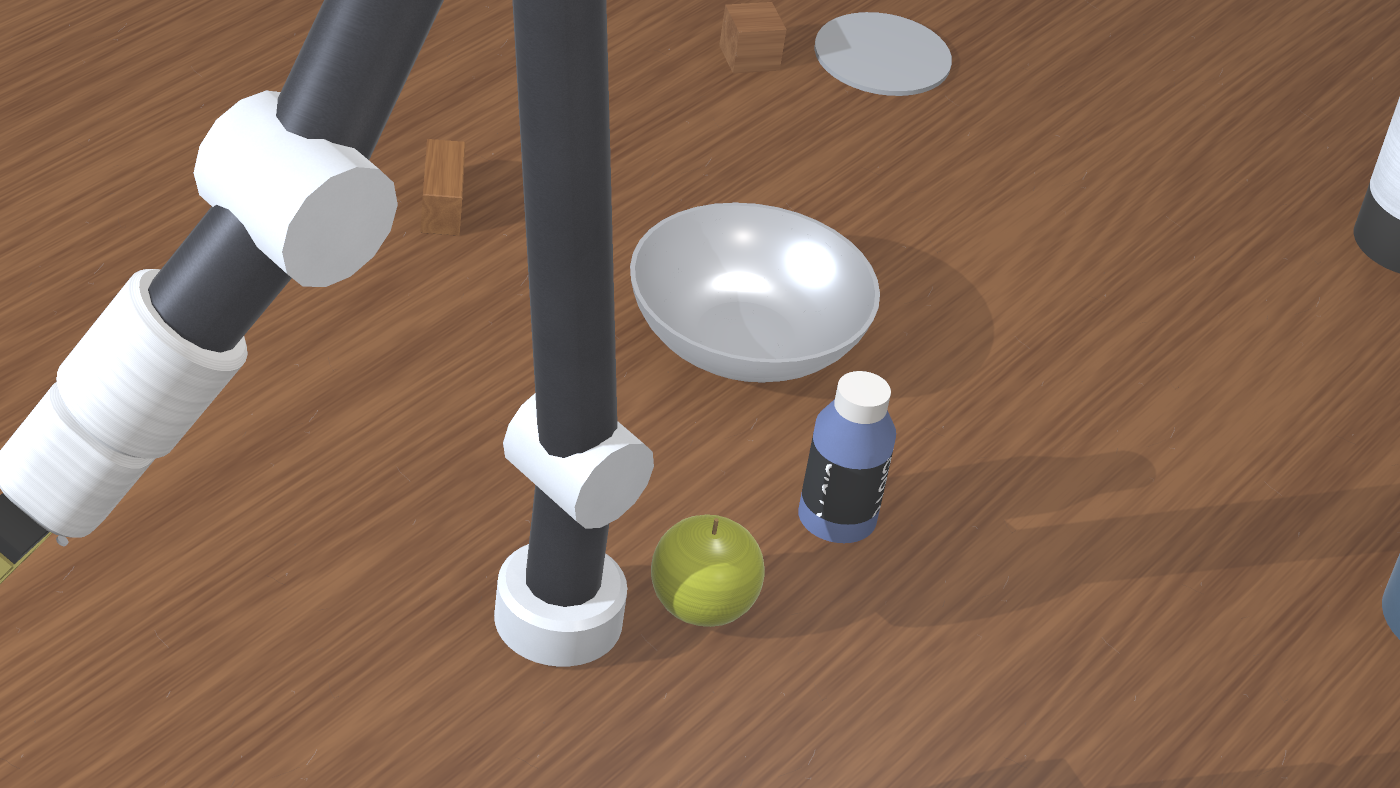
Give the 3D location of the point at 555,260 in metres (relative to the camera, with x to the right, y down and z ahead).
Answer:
(-0.068, -0.063, 1.274)

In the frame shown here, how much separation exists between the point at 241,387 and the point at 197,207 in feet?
0.572

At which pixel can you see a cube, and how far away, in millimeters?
(752, 37), 1890 millimeters

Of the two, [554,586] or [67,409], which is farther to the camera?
[554,586]

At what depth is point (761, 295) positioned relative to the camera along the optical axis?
1.716m

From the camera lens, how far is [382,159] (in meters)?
1.784

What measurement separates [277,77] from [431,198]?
0.640 ft

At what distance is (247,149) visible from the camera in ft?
3.348

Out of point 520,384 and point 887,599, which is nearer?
point 887,599

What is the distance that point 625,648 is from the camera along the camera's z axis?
1.480 metres

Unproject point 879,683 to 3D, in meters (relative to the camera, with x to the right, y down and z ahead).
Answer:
(0.098, 0.158, 1.482)

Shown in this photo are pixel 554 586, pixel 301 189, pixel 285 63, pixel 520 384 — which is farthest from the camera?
pixel 285 63

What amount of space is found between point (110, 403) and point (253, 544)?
458 millimetres

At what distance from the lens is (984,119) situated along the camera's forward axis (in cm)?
190.1

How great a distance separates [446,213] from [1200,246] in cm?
50.6

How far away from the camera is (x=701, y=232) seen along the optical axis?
1713 mm

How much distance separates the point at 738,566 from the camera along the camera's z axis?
1.466 metres

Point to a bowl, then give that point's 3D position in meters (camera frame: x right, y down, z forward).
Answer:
[753,290], at (0.034, -0.066, 1.718)

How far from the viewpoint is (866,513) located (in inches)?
61.08
